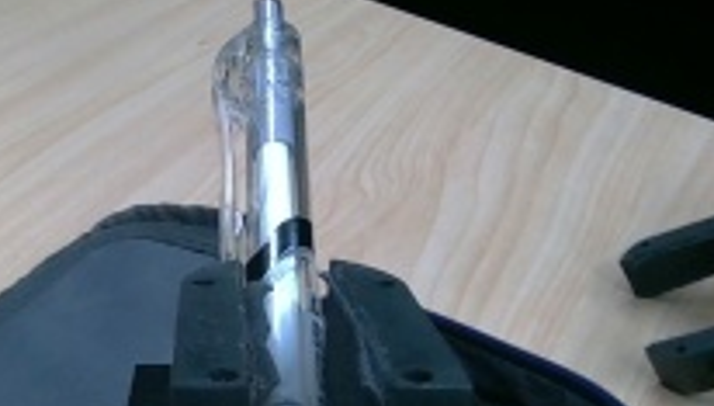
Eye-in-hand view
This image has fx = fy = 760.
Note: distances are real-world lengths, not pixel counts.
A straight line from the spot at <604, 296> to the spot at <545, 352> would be 0.045 m long.
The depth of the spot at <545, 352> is 0.296 m.
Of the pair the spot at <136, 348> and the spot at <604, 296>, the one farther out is the spot at <604, 296>.
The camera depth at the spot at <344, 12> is 0.490 m.
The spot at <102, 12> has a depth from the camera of 0.446 m.
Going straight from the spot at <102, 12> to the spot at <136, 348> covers 0.293 m.
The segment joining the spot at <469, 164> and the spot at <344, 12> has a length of 0.159 m.
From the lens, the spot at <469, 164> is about 0.383 m away.
